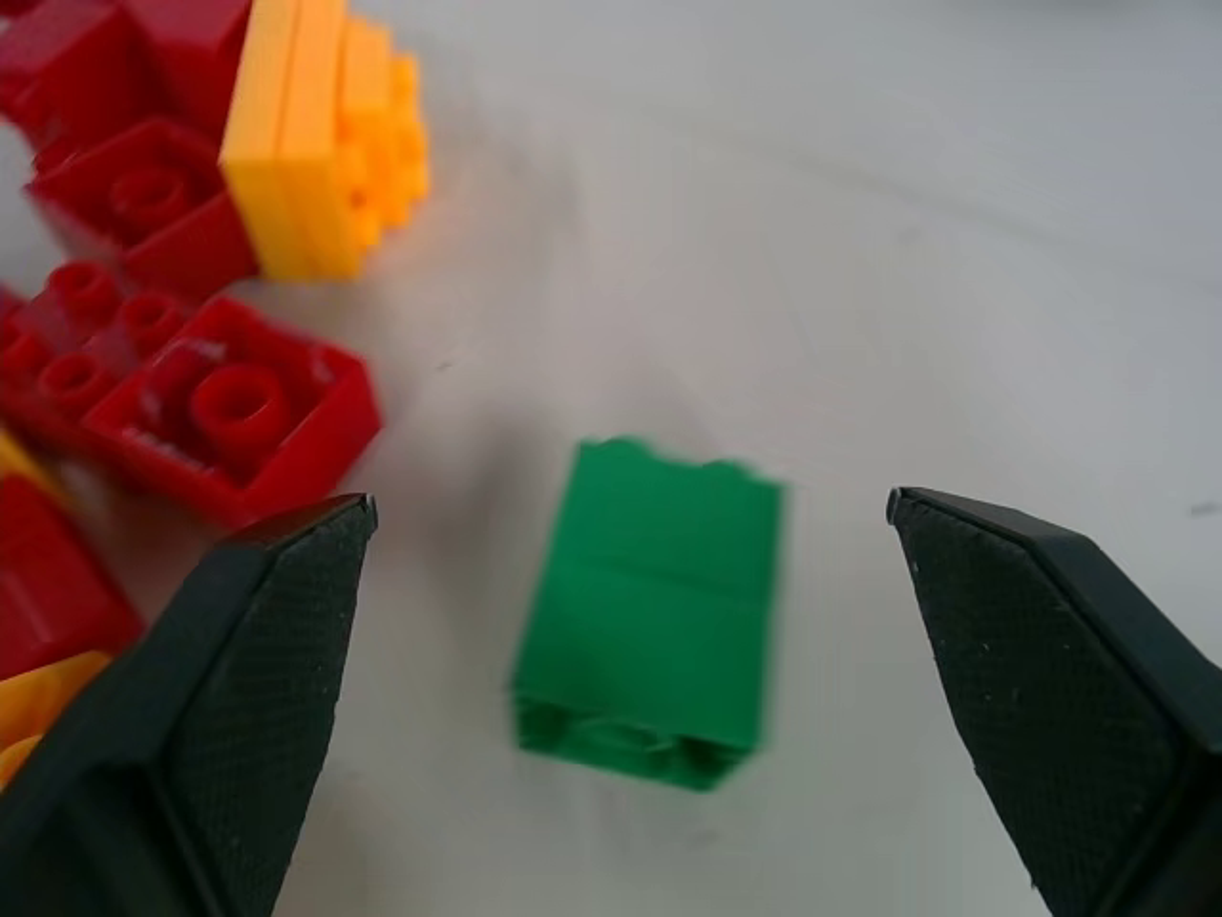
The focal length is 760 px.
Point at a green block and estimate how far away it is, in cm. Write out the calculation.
Location: (652, 614)
Endpoints: (620, 771), (693, 463)
Span in the image = sqrt((693 - 620)**2 + (771 - 463)**2) = 317 px
Real span ~ 5.0 cm
Depth = focal length * real span / span in the image = 760 * 5.0 / 317 = 12.0 cm
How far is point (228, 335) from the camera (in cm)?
13.4
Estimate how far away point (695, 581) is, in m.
0.114
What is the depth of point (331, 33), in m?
0.167
